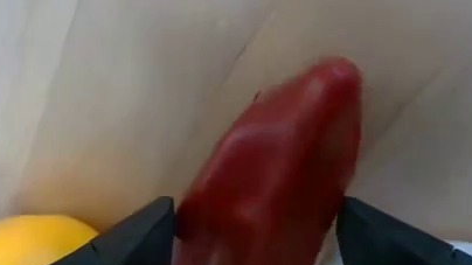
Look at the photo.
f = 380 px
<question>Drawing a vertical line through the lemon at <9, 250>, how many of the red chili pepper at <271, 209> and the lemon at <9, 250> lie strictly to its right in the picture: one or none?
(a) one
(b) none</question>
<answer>a</answer>
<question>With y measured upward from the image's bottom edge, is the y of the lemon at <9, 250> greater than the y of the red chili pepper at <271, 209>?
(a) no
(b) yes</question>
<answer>a</answer>
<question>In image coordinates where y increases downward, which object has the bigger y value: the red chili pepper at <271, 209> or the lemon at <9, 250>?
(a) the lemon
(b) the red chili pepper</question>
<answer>a</answer>
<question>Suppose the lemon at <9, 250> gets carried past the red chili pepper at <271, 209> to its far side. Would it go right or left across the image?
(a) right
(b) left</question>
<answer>a</answer>
